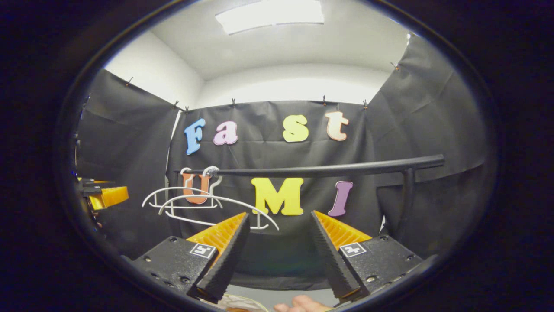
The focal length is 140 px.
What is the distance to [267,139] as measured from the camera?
1064mm

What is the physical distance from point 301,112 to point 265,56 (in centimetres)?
152.4

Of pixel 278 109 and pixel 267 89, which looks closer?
pixel 278 109

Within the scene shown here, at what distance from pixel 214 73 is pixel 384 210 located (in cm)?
294.1

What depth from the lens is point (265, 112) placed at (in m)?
1.127

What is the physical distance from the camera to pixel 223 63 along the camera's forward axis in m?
1.601

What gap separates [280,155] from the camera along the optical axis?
101.1 cm

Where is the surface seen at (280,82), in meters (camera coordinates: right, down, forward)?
(0.036, -1.147, 1.594)

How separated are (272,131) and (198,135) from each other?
2.142 feet

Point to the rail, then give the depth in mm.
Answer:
(324, 169), 189 mm

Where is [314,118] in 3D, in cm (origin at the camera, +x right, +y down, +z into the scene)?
(30.5, -39.2, 110.8)

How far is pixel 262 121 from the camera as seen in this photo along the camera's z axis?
1.106 m

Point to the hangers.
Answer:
(207,197)

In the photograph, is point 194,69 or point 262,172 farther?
point 194,69

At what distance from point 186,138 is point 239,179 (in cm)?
69.3

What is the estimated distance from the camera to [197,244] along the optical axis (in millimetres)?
66

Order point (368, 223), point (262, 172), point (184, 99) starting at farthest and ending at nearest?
point (184, 99) → point (368, 223) → point (262, 172)

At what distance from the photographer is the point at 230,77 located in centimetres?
173.9

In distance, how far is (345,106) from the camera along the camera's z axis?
1131 mm
